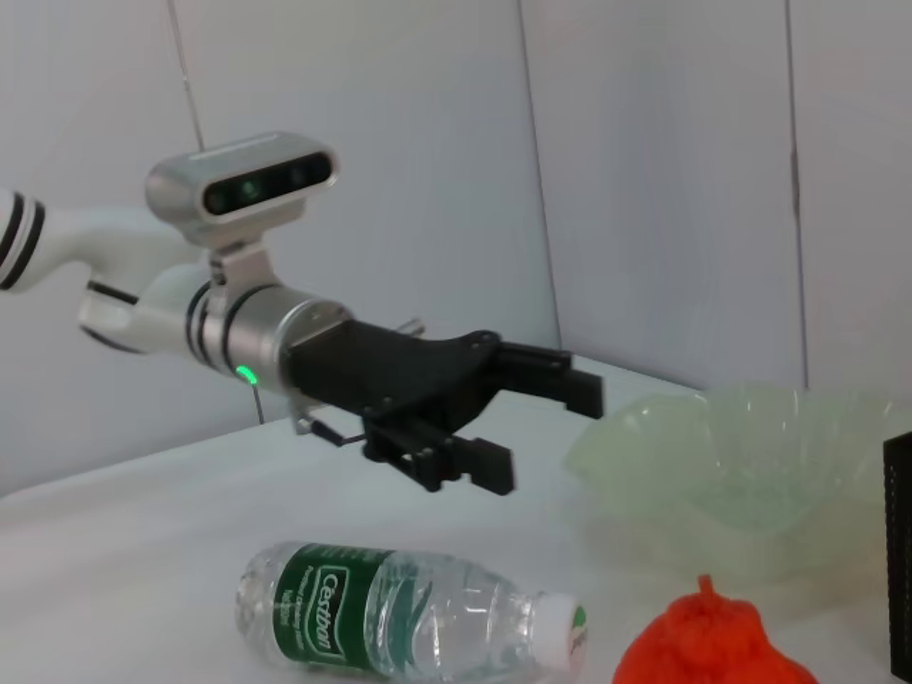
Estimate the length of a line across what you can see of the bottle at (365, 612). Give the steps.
True size: about 18.1 cm
Edge pixels: (237, 603), (587, 630)
Apparent size = sqrt((587 - 237)^2 + (630 - 603)^2) = 351 px
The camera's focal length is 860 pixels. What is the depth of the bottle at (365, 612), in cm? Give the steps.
Depth = focal length * true size / apparent size = 860 * 18.1 / 351 = 44.3 cm
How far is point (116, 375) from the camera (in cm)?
85.3
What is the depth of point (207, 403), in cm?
89.4
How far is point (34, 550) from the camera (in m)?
0.659
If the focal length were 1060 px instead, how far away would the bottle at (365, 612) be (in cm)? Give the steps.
Depth = focal length * true size / apparent size = 1060 * 18.1 / 351 = 54.7 cm
